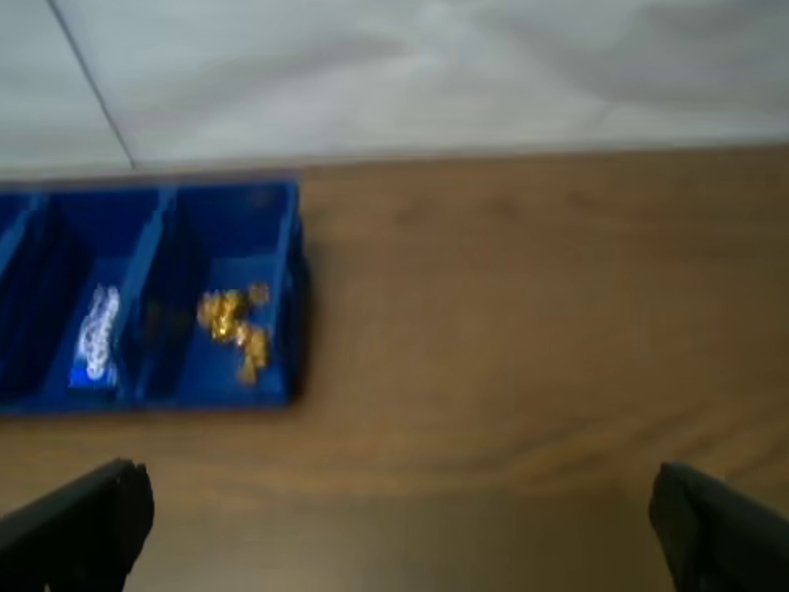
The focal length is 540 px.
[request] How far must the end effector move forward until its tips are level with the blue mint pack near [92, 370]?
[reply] around 20.4 cm
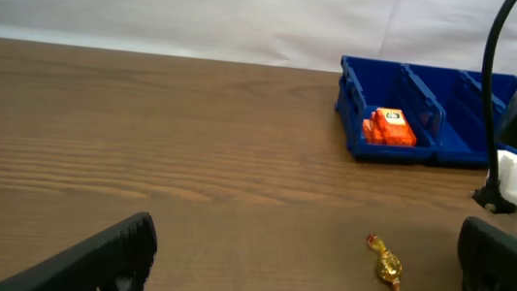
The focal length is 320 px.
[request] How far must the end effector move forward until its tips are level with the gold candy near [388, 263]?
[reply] around 11.9 cm
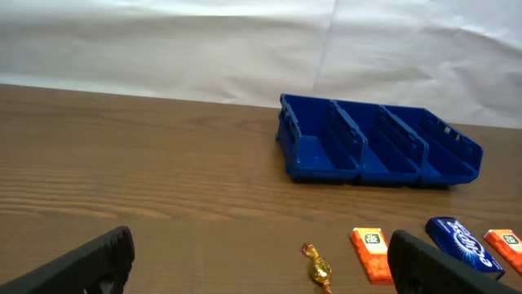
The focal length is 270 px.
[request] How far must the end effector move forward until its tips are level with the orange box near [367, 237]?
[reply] around 16.7 cm
